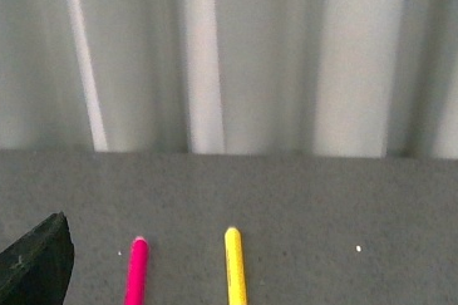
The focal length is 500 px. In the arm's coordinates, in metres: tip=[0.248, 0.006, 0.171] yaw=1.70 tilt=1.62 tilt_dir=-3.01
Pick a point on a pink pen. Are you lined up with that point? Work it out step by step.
Pink pen: pixel (139, 257)
Spot straight below the gripper: below the image
Gap right in the image ≈ -0.101 m
Gap up in the image ≈ 0.283 m
Image right, in the arm's axes = (cos(yaw), sin(yaw)) = (cos(1.70), sin(1.70)) = (-0.129, 0.992)
Image up, in the arm's axes = (-sin(yaw), cos(yaw)) = (-0.992, -0.129)
Move = gap right · image right + gap up · image up = -0.101 · (-0.129, 0.992) + 0.283 · (-0.992, -0.129) = (-0.268, -0.137) m
New position = tip + move = (0.248, 0.006) + (-0.268, -0.137) = (-0.020, -0.131) m
Length of the move = √((-0.268)² + (-0.137)²) = 0.301 m
Lined up (within 0.02 m)? 0.301 ≥ 0.02, so no
